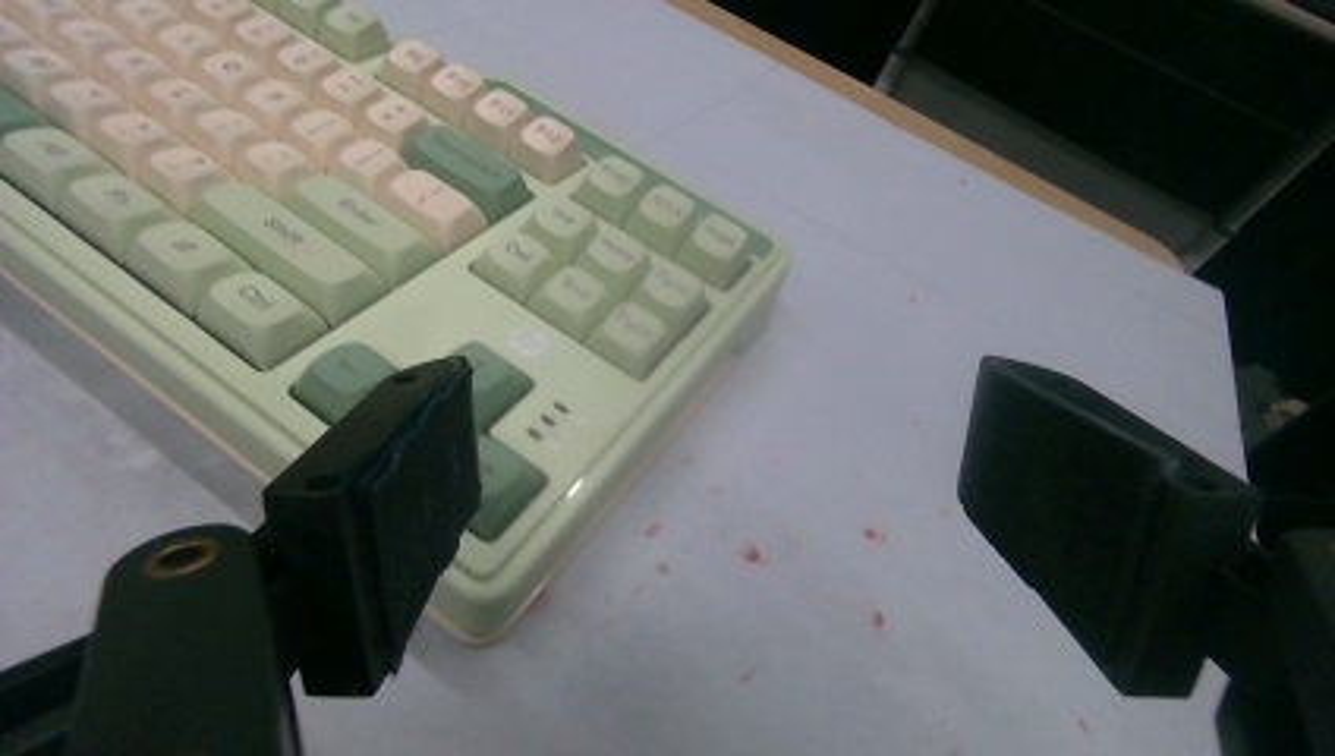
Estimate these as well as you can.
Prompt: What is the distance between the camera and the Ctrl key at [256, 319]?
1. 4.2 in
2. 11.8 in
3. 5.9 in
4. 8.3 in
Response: 3.

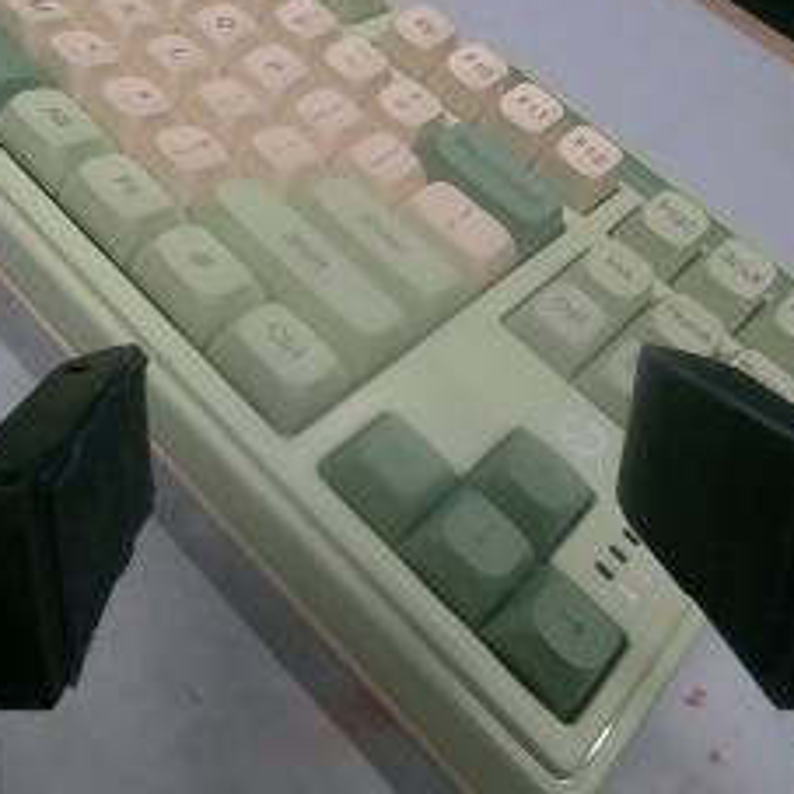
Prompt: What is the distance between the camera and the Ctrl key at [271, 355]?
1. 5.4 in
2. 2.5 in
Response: 1.

